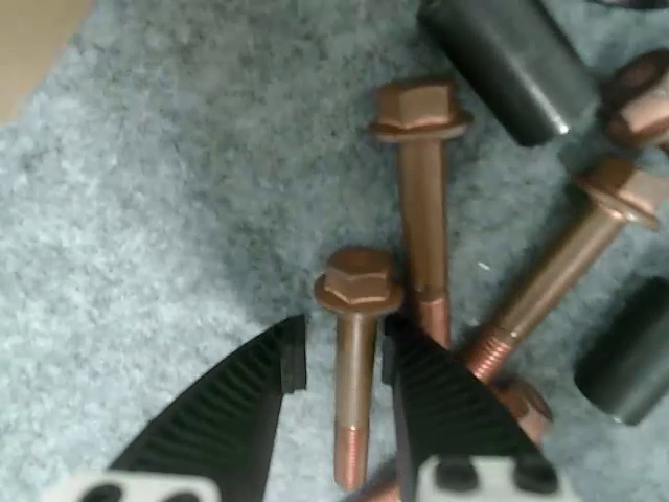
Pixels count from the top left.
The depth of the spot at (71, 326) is 12 centimeters.
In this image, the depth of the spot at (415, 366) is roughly 10 centimeters.
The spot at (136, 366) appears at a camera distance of 13 centimeters.
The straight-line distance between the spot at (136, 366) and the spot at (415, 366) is 8 centimeters.
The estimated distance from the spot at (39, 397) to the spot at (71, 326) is 3 centimeters.
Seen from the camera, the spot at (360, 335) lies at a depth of 11 centimeters.
